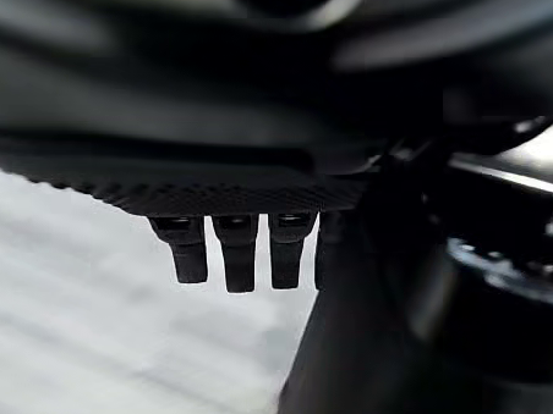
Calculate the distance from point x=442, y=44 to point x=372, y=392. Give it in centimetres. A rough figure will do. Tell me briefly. Roughly 5 centimetres in a straight line.
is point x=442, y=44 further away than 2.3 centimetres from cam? yes
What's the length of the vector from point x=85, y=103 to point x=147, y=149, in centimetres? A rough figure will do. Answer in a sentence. My estimate is 1 centimetre.
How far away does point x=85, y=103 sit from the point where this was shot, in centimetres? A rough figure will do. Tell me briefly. Close to 6 centimetres.
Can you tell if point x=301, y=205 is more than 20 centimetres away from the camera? no
